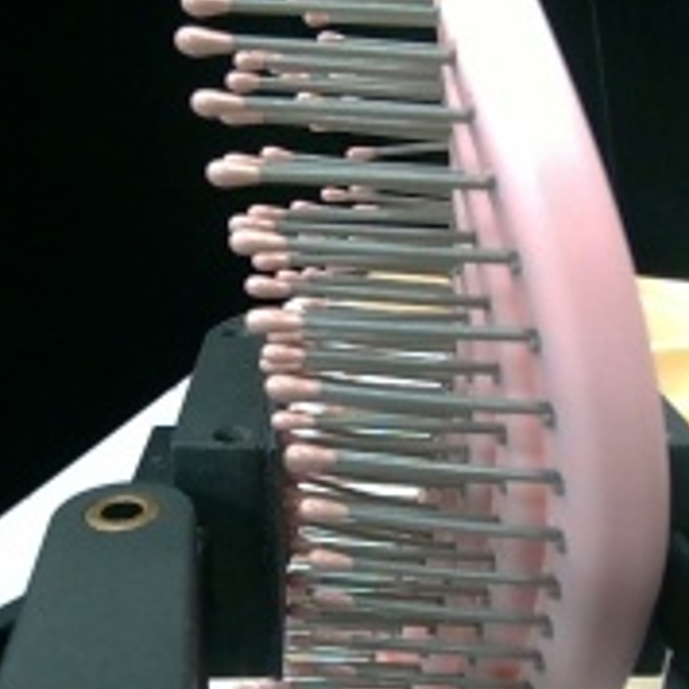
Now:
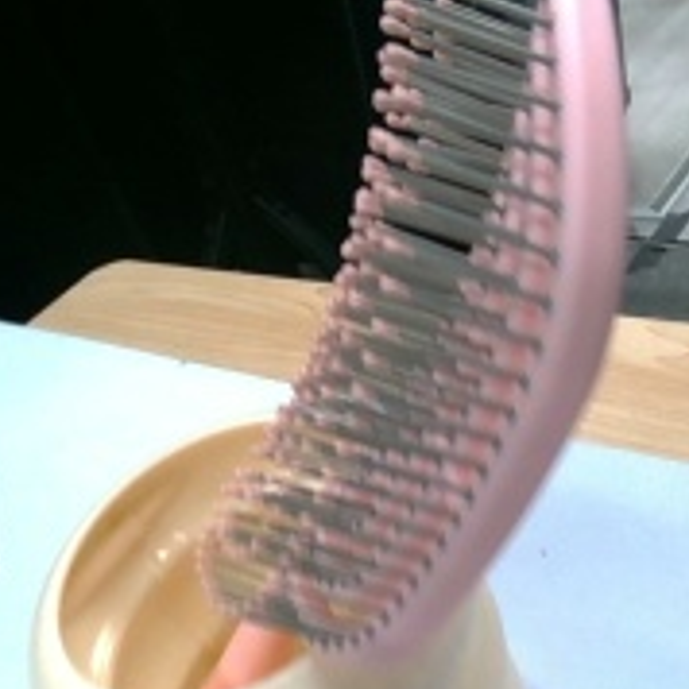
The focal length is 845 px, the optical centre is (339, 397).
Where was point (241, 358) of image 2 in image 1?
hidden
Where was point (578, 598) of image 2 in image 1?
out of view
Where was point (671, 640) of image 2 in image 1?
out of view
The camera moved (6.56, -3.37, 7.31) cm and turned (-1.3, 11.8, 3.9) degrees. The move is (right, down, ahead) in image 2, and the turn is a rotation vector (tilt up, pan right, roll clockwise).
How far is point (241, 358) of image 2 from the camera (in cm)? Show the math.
In image 1: hidden, so can't triangulate
Estimated depth ≈ 45.5 cm
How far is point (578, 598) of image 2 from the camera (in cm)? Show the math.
In image 1: out of view, so can't triangulate
Estimated depth ≈ 26.1 cm
